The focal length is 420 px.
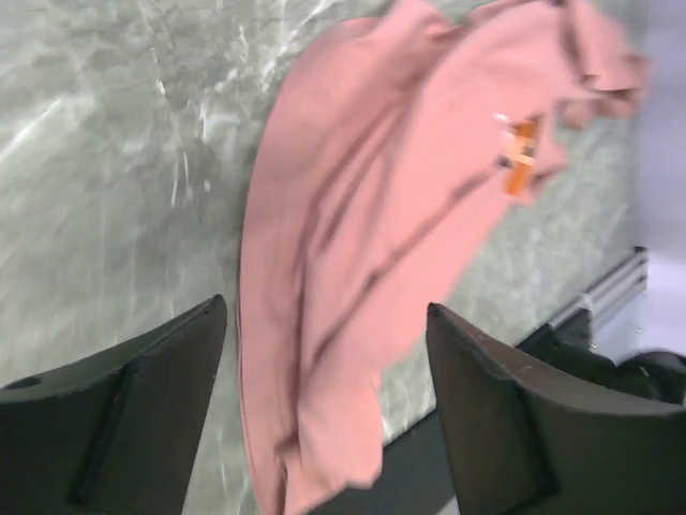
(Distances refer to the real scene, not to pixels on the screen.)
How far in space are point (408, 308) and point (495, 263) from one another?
149 millimetres

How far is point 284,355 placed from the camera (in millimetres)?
293

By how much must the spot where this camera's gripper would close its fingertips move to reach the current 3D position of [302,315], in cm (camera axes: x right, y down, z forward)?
(-2.0, 2.0, 13.8)

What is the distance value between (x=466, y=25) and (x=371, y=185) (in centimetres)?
16.2

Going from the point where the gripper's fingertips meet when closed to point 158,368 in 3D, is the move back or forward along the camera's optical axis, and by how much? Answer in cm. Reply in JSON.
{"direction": "back", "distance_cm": 5.3}

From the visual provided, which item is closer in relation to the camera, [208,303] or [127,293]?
[208,303]

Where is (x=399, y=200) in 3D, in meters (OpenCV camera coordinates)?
(0.041, -0.042, 0.297)

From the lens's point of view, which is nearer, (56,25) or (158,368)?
(158,368)

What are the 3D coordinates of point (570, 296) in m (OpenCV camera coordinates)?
(0.290, 0.046, 0.528)

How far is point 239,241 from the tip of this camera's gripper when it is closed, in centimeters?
12.8

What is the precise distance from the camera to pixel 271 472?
0.996 feet

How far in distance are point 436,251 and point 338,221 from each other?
81mm

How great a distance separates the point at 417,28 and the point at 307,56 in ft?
0.280

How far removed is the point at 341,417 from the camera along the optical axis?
0.978ft

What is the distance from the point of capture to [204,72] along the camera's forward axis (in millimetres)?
231

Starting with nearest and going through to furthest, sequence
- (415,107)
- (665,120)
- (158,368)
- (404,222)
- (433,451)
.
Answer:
(158,368), (415,107), (404,222), (433,451), (665,120)

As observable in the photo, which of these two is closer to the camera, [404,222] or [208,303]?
[208,303]

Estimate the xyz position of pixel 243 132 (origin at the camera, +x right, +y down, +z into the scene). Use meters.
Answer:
(-0.058, -0.076, 0.250)

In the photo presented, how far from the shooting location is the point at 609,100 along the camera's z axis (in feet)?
1.391

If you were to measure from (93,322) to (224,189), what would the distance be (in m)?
0.101

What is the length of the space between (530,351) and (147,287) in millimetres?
421

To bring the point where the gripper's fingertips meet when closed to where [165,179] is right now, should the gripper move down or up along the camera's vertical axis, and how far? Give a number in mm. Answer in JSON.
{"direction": "up", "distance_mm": 62}

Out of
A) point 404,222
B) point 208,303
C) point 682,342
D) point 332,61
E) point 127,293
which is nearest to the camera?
point 208,303

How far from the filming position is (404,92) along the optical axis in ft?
0.979

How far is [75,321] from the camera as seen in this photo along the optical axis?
0.215 metres

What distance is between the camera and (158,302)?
0.237 metres

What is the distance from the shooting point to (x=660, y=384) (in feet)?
1.266
